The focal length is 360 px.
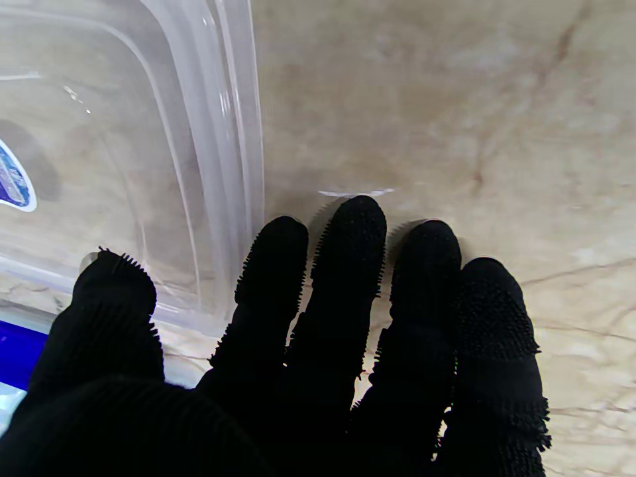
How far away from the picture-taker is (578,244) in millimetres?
102

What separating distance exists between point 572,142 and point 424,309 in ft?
0.179

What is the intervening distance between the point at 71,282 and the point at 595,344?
0.247 m

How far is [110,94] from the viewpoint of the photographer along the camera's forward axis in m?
0.108

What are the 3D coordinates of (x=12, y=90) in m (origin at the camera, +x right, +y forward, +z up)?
(-0.102, 0.113, 0.050)

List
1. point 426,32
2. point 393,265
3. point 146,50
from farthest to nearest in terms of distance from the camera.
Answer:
point 393,265
point 146,50
point 426,32

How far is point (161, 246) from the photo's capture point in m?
0.155

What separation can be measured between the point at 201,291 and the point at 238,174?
3.08 inches

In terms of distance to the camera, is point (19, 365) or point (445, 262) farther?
point (19, 365)

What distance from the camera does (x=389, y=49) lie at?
0.082 m

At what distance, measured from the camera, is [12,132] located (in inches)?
4.99

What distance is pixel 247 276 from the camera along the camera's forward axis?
0.118 m

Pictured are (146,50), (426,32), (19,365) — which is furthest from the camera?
(19,365)

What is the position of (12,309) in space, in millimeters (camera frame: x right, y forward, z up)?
(-215, 235, -50)

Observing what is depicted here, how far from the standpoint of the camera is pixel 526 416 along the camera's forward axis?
90mm

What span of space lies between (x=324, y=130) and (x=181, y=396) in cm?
7.2

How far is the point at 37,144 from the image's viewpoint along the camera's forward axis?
4.95 inches

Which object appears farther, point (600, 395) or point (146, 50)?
point (600, 395)

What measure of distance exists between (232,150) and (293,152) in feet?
0.069

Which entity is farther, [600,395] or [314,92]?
[600,395]

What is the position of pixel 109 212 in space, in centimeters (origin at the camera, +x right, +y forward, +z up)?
(-8.8, 14.6, 1.1)

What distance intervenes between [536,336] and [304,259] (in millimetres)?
84

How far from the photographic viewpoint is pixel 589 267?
10.6 centimetres
